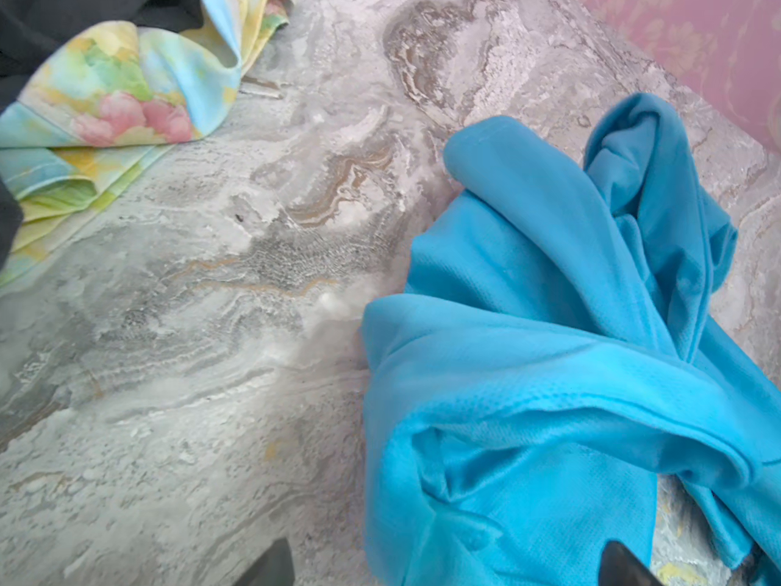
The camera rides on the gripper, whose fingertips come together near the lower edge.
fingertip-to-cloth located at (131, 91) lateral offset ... left 12.9 cm
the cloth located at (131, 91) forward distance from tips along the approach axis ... 13.5 cm
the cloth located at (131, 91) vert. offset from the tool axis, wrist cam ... up 9.4 cm
